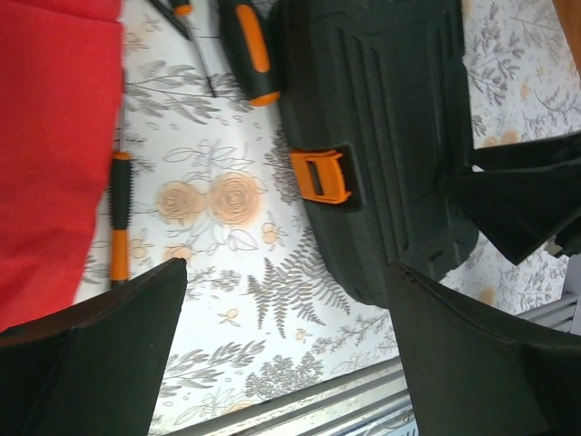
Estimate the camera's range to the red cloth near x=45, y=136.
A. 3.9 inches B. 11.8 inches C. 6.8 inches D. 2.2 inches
C. 6.8 inches
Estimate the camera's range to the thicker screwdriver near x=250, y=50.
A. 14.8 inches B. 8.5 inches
B. 8.5 inches
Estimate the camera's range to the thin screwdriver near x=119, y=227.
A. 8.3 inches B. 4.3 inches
A. 8.3 inches
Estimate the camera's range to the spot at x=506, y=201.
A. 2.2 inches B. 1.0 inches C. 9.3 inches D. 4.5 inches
C. 9.3 inches
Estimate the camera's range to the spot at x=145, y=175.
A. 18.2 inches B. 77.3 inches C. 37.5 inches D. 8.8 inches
D. 8.8 inches
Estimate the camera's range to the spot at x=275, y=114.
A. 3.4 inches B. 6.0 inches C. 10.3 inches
C. 10.3 inches
